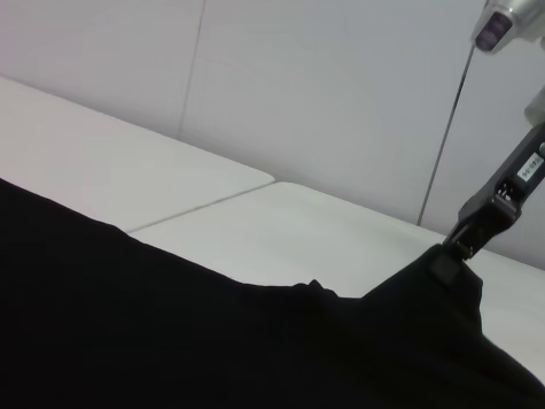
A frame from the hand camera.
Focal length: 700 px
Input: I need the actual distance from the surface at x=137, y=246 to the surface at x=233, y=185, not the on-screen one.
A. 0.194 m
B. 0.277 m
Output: B. 0.277 m
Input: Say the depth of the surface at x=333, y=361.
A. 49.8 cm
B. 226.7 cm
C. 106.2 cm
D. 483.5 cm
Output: A. 49.8 cm
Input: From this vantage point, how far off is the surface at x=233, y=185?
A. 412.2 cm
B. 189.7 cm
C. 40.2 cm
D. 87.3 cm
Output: D. 87.3 cm
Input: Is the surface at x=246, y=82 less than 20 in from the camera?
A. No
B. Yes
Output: A. No
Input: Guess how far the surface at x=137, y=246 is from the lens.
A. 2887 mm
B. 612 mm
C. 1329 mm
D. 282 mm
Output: B. 612 mm
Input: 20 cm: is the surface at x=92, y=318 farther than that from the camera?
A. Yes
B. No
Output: A. Yes
